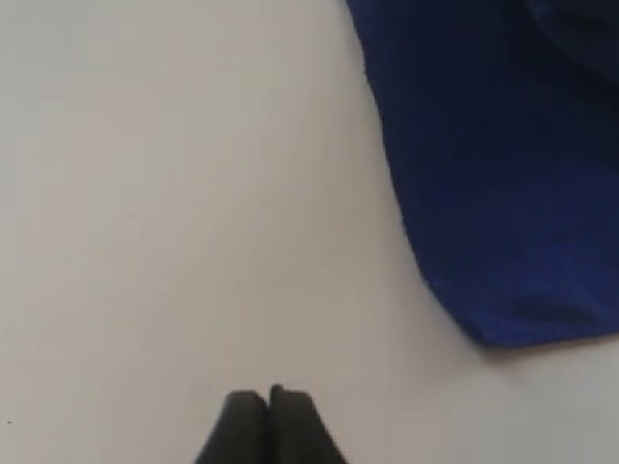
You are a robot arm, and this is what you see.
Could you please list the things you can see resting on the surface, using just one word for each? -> Cloth
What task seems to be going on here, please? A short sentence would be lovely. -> The gripper may be about to handle or fold a piece of fabric, though the exact task isn't clear.
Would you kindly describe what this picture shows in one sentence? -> A dark blue piece of fabric lies on a plain pale surface at the upper right, with the dark tips of a gripper visible at the bottom edge.
Work out how far the spot at pixel (x=157, y=188) is from the camera's viewpoint. Measure in centimetres. Just the number. -> 32.6
